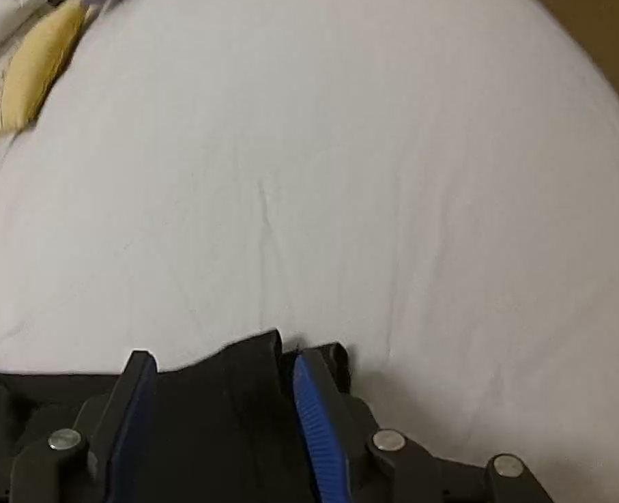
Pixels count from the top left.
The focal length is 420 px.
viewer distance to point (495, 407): 0.147 m.
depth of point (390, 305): 0.192 m.
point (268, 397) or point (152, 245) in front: Point (268, 397).
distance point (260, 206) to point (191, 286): 0.072 m.
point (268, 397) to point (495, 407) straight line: 0.102 m.
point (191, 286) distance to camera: 0.277 m.
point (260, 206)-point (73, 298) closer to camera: Point (260, 206).
